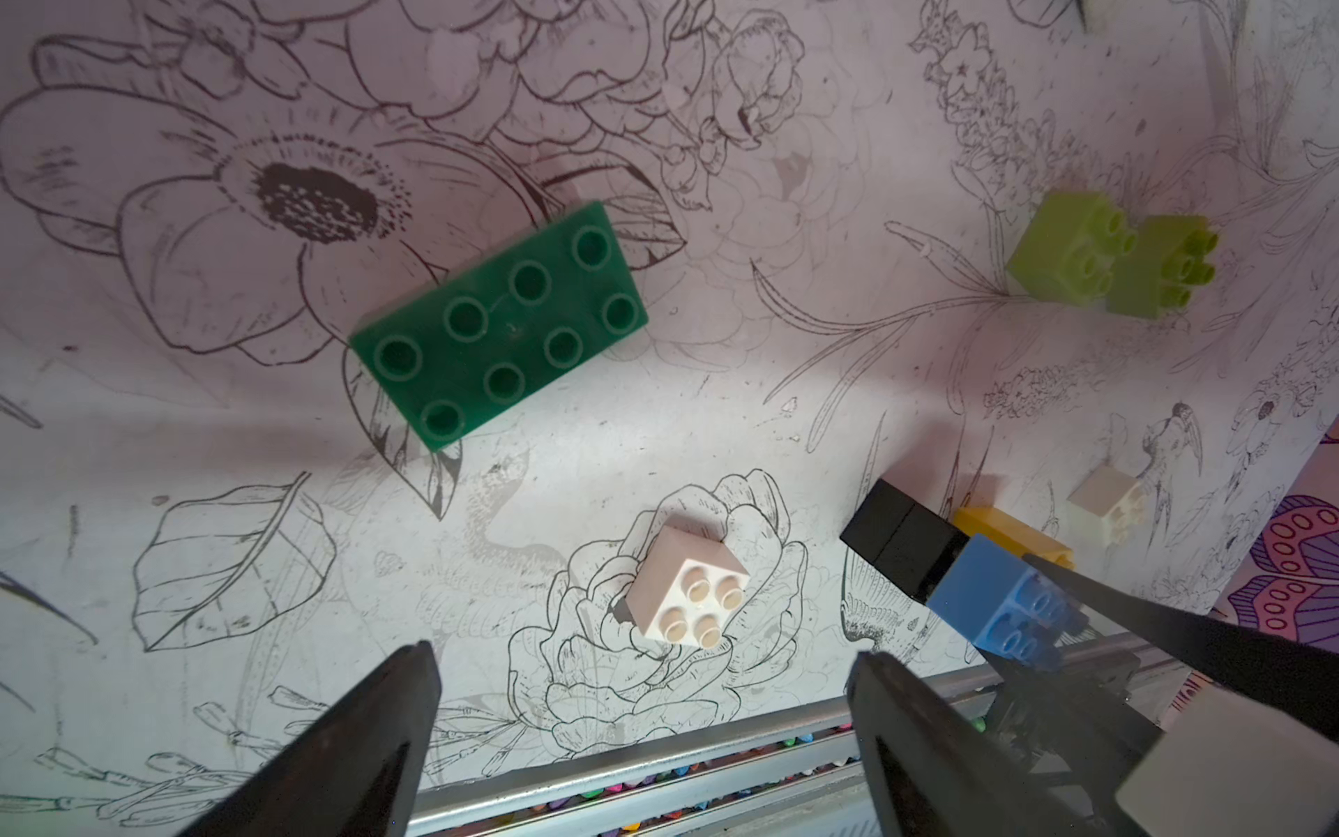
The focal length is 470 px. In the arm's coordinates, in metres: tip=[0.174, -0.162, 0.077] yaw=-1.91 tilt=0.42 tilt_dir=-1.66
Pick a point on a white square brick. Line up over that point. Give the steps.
White square brick: at (685, 594)
Going straight down, the gripper lands at: (565, 501)
Error right in the picture: about 0.034 m
Error up in the picture: about -0.029 m
Picture right, in the arm's axes = (cos(yaw), sin(yaw)) = (cos(-1.91), sin(-1.91)) = (-0.333, -0.943)
Picture up, in the arm's axes = (-sin(yaw), cos(yaw)) = (0.943, -0.333)
Move = error right * picture right + error up * picture up = 0.034 * (-0.333, -0.943) + (-0.029) * (0.943, -0.333) = (-0.039, -0.022) m
New position = tip + move = (0.174, -0.162) + (-0.039, -0.022) = (0.135, -0.184) m
Distance to move = sqrt((-0.039)^2 + (-0.022)^2) = 0.045 m
Lined up already (within 0.02 m)? 0.045 >= 0.02, so no
